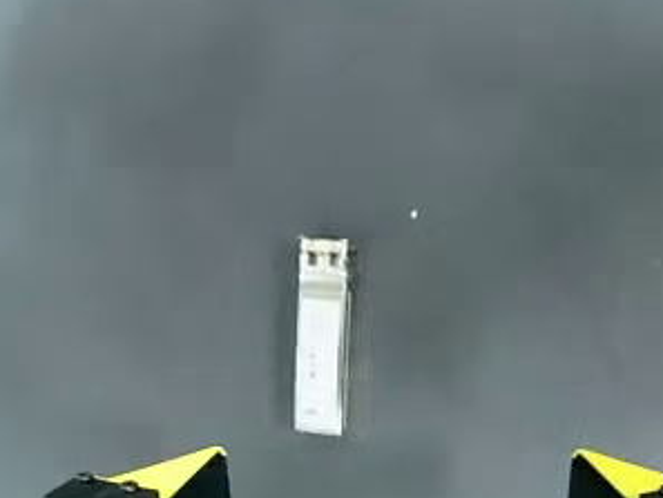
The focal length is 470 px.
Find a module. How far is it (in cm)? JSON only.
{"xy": [320, 336], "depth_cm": 12.9}
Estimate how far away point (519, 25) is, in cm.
13.2
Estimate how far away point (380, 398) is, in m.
0.130
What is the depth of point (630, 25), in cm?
12.9
